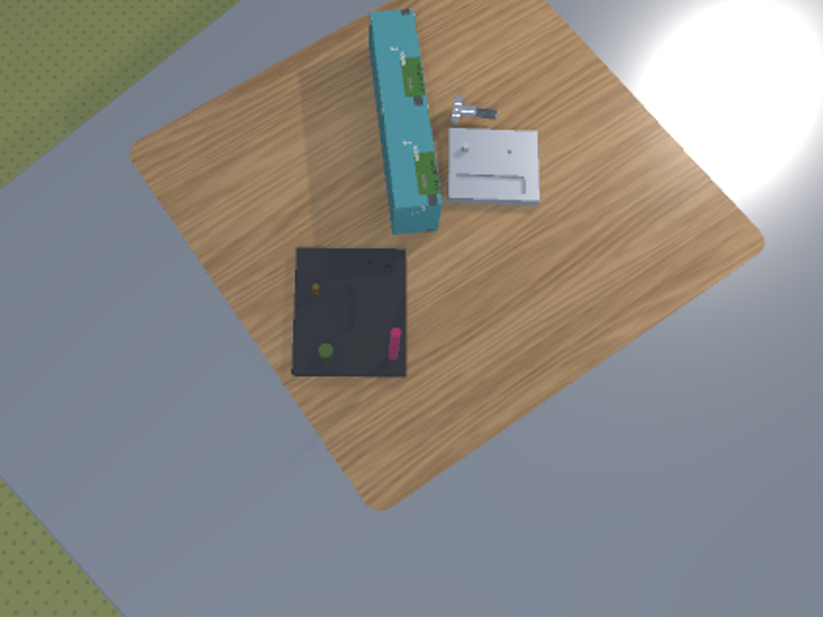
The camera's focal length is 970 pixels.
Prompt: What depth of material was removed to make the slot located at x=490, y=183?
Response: about 0.3 centimetres

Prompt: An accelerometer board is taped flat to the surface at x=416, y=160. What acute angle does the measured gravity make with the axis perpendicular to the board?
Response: about 0 degrees

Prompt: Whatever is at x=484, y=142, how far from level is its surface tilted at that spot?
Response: about 0 degrees

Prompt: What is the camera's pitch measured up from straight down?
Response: about 22 degrees

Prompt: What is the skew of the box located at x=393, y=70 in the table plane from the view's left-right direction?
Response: about 83 degrees

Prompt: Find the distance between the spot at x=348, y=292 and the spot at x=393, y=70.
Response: about 22.4 centimetres

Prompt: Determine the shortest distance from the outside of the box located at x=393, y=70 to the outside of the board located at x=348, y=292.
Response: about 1.8 centimetres

